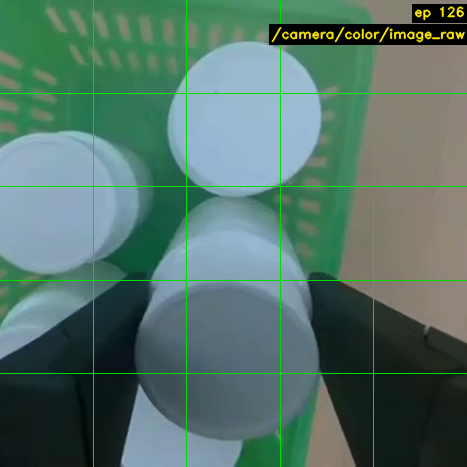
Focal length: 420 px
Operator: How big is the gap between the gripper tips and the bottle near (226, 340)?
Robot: 28 millimetres
